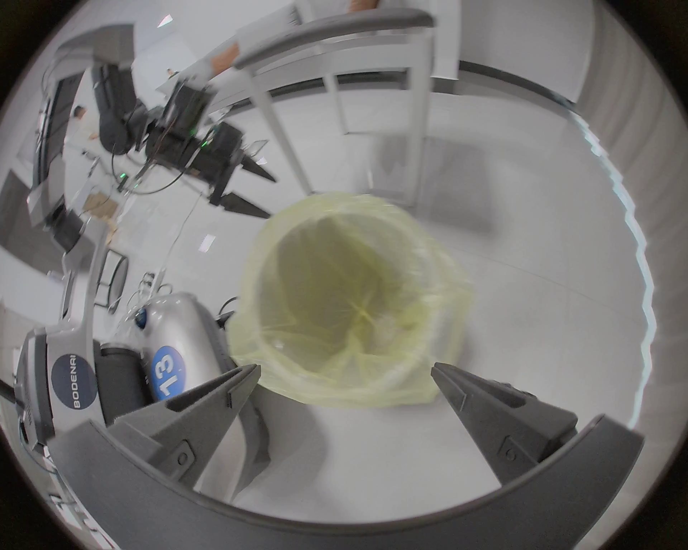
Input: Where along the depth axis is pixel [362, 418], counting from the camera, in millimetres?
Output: Roughly 347mm from the viewpoint.
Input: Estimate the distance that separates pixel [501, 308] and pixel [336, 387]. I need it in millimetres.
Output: Around 420mm, point to point.
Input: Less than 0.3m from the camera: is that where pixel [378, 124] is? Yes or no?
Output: No
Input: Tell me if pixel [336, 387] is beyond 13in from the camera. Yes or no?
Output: No
